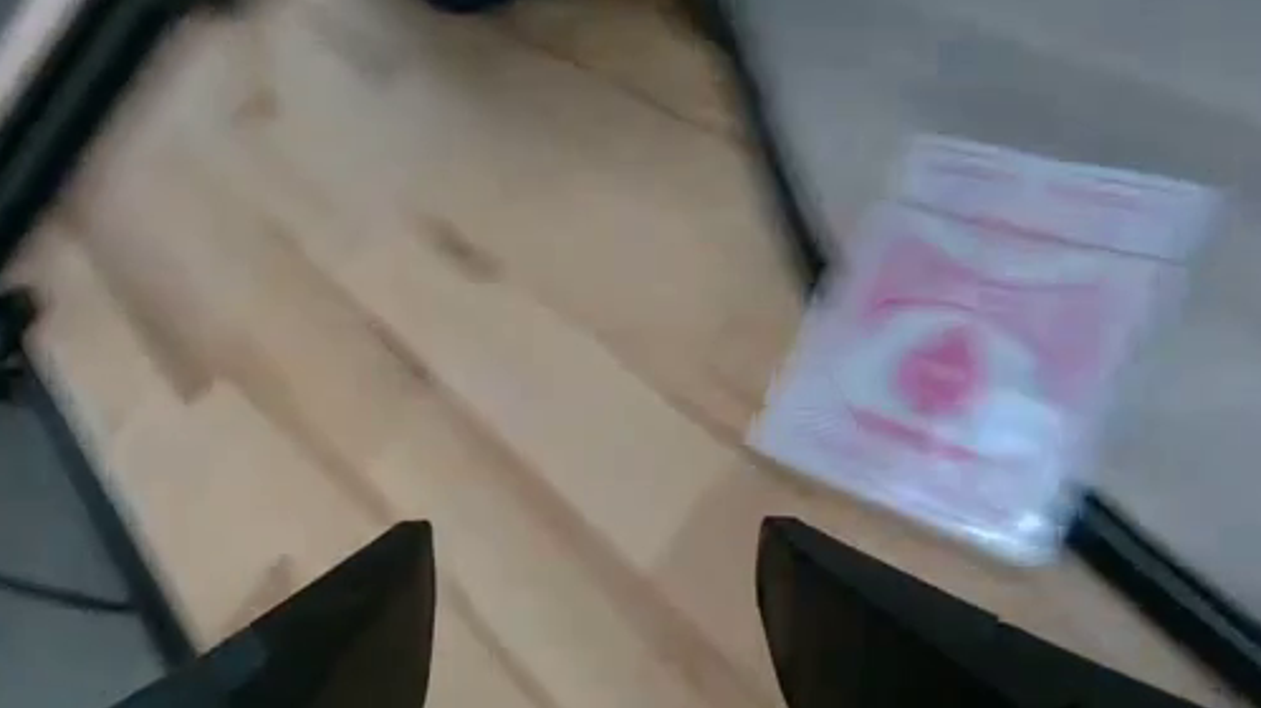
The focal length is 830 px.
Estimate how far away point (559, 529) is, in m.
0.250
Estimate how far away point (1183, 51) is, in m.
0.201
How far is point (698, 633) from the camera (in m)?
0.221
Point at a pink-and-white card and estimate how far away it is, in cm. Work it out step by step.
Pixel: (941, 393)
Edge pixels: (895, 506), (1060, 162)
Apparent size = √((1060 - 895)² + (506 - 162)²) = 382 px
True size ≈ 9.8 cm
Depth = focal length · true size / apparent size = 830 · 9.8 / 382 = 21.3 cm
